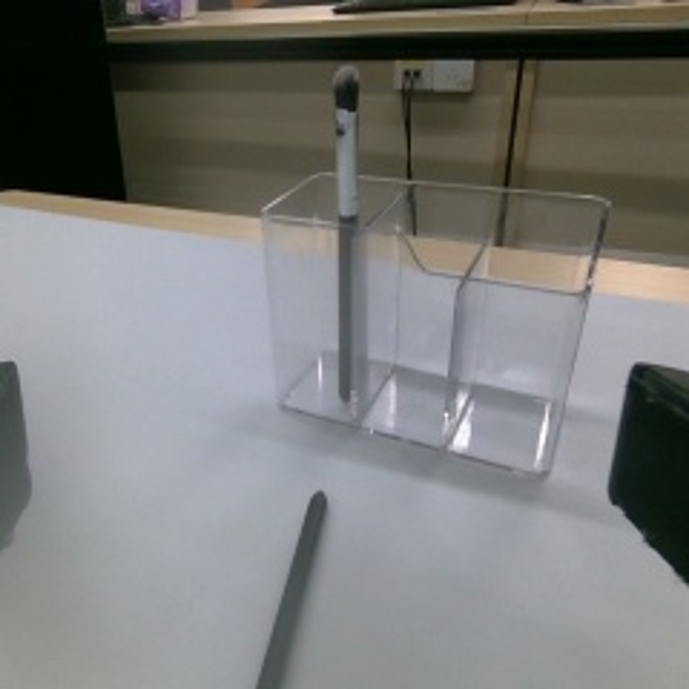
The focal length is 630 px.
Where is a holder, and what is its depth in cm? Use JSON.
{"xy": [432, 294], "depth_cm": 23.8}
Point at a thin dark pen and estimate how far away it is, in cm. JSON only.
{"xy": [317, 509], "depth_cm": 24.7}
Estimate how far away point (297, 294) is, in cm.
27.1
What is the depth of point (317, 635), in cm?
20.4
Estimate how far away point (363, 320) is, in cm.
26.0
